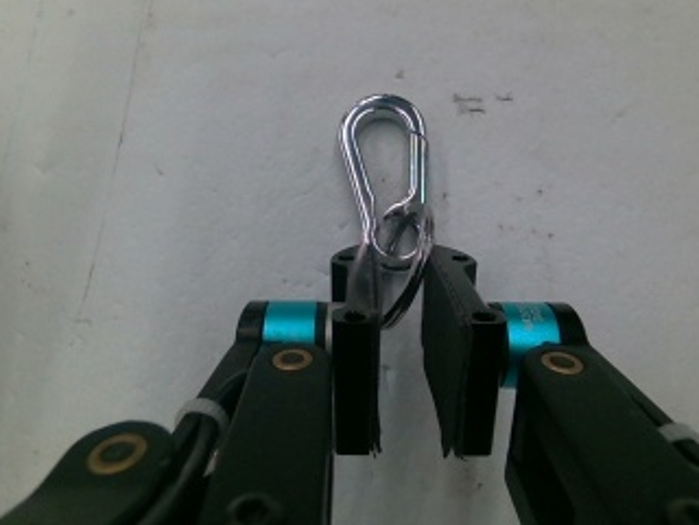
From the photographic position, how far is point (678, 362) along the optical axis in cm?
11.0

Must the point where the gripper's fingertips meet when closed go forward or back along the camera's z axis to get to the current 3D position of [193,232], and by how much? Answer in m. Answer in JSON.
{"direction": "forward", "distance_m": 0.018}

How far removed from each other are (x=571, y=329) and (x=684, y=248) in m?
0.06

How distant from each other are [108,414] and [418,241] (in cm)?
9.2

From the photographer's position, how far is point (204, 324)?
0.13 m

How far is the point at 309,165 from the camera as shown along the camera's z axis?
0.13m

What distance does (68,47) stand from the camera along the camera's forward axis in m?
0.15

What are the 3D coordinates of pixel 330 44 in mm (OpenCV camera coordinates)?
(-5, -63, 138)

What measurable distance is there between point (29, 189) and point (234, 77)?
0.07m

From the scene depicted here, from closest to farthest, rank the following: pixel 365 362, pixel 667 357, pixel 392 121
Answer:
1. pixel 365 362
2. pixel 667 357
3. pixel 392 121

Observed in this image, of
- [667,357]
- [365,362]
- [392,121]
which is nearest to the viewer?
[365,362]

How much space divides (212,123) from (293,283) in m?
0.05

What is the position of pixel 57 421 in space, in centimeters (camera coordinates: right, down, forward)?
(-7.7, 4.2, 12.6)

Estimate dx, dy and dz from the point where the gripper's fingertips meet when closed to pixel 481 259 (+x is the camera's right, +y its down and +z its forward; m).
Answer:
(0.023, -0.008, 0.007)

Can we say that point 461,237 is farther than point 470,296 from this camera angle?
Yes

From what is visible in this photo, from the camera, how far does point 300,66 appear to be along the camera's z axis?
0.452ft

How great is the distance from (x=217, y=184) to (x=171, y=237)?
0.76 inches

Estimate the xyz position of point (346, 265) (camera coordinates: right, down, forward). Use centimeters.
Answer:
(-0.1, 0.1, 9.6)

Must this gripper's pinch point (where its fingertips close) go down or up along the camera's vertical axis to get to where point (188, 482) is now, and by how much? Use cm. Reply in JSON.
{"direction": "down", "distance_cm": 1.7}

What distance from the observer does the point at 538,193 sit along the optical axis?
4.79 inches

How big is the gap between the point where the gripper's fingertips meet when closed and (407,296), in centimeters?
0.9

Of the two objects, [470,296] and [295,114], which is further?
[295,114]

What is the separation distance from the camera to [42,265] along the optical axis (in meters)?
0.14

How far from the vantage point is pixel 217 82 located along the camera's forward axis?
14.0cm

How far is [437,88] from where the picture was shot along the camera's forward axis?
0.429 ft

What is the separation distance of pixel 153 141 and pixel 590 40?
0.414ft
